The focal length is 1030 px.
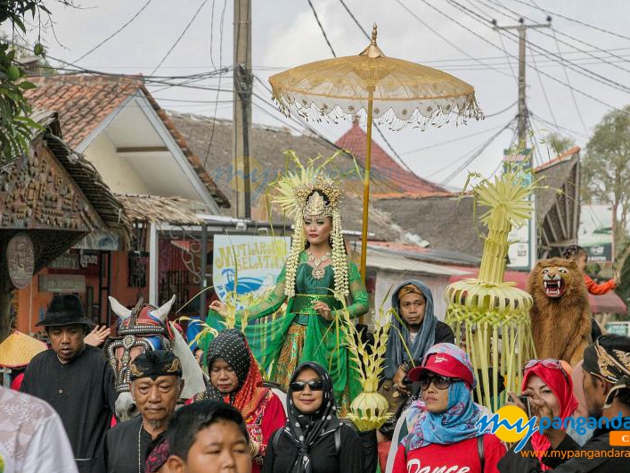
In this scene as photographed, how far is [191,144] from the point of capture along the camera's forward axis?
24.2 meters

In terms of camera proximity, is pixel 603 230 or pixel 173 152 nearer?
pixel 173 152

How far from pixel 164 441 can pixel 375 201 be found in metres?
25.2

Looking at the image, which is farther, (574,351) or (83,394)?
(574,351)

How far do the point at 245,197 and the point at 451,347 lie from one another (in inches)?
420

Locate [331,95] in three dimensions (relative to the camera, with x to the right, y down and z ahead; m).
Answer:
(0.14, -1.20, 8.77)

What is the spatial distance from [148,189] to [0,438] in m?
14.0

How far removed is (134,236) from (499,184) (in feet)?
19.7

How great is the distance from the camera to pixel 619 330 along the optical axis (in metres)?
25.1

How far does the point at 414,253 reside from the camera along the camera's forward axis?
823 inches

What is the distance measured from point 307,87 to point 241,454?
558 cm

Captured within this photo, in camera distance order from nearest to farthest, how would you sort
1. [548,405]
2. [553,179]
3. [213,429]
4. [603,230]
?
[213,429]
[548,405]
[553,179]
[603,230]

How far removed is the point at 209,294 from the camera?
1436 centimetres

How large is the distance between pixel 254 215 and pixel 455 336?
13730mm

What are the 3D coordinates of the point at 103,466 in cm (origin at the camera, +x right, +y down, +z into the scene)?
(-99, 108, 485)

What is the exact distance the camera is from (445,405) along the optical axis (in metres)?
5.02

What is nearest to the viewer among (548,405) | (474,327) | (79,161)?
(548,405)

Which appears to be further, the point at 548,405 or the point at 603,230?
the point at 603,230

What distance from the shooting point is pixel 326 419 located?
5.32 metres

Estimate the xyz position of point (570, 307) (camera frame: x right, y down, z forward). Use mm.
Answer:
(2031, 563, 8140)

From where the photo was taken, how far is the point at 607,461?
13.4ft

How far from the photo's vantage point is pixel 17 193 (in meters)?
9.45

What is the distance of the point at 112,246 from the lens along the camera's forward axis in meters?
13.0
